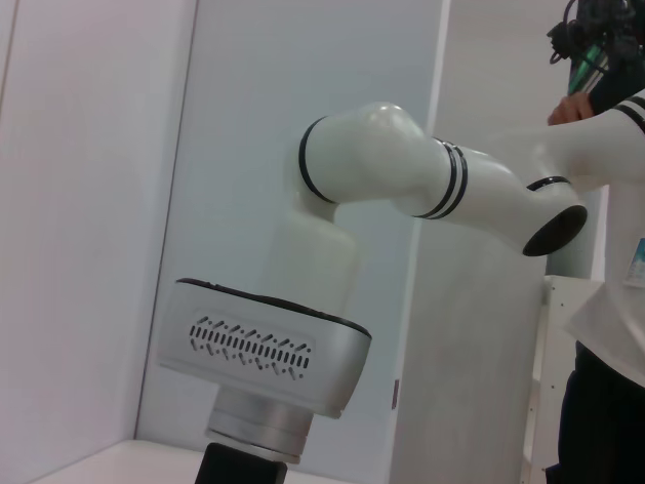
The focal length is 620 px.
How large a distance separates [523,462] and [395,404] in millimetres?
1064

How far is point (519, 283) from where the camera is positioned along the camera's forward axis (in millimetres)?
1866

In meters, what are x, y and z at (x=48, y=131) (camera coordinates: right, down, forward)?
(-0.299, -0.121, 0.687)

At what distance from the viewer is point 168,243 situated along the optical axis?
974 millimetres

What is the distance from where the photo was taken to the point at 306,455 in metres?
0.911

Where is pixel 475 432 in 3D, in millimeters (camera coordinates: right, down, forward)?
(441, 551, 1821)

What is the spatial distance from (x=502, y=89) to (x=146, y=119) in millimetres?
1476

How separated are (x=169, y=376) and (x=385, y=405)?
32.7 cm

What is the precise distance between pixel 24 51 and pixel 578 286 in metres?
1.613

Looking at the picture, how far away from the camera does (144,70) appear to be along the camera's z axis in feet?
2.868

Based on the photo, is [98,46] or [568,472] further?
[568,472]

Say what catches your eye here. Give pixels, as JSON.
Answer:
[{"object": "person", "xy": [611, 304]}]

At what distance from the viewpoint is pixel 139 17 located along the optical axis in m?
0.853

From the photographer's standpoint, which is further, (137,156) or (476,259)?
(476,259)

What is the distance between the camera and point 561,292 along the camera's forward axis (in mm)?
1856

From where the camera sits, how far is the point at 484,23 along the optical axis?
2094 mm

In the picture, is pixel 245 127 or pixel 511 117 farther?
pixel 511 117

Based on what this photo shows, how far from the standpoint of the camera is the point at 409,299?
95.1 cm
